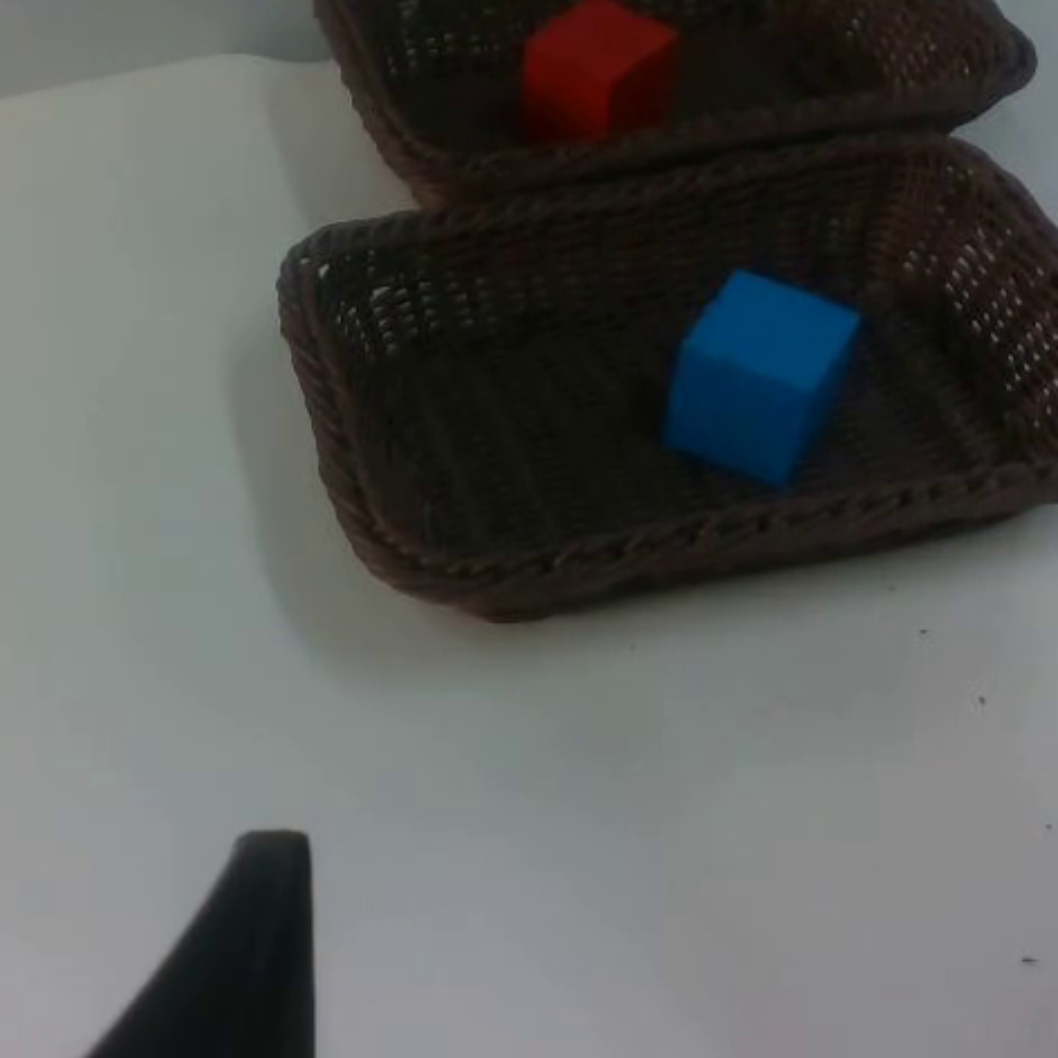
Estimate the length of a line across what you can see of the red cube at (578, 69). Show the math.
True span: about 6.7 cm
Opposite edges: (525, 69), (675, 69)
Span in pixels = 675 - 525 = 150 px
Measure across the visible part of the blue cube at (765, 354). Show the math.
True span: about 6.8 cm
Opposite edges: (724, 465), (790, 288)
Span in pixels = sqrt((790 - 724)^2 + (465 - 288)^2) = 189 px
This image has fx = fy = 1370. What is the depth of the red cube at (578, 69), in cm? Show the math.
Depth = focal length * true span / span in pixels = 1370 * 6.7 / 150 = 61.2 cm
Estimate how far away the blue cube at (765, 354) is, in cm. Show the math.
Depth = focal length * true span / span in pixels = 1370 * 6.8 / 189 = 49.3 cm
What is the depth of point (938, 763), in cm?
45.4
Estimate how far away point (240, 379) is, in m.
0.584
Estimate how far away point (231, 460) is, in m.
0.553
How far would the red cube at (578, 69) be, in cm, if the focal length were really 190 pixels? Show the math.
Depth = focal length * true span / span in pixels = 190 * 6.7 / 150 = 8.5 cm
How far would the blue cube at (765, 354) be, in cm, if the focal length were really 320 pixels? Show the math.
Depth = focal length * true span / span in pixels = 320 * 6.8 / 189 = 11.5 cm
